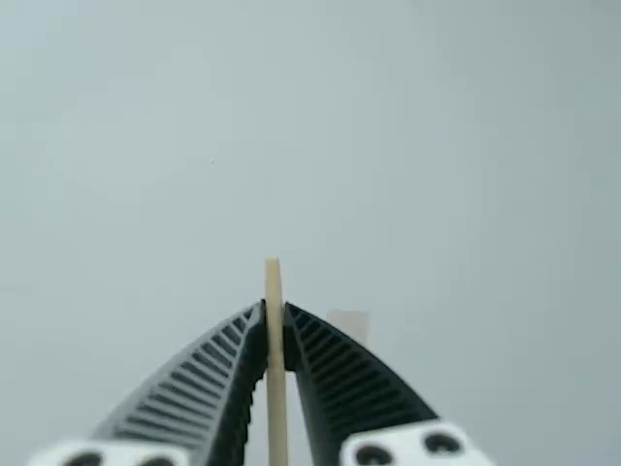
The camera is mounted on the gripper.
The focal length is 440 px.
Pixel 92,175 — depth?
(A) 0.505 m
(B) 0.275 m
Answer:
A
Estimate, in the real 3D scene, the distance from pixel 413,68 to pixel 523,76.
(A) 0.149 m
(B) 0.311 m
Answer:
A
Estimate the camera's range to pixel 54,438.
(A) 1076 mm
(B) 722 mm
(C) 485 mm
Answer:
C
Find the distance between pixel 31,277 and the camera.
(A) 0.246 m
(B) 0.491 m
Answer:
B
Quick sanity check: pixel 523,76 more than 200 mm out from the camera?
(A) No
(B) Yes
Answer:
B
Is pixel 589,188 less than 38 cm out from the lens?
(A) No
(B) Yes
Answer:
A
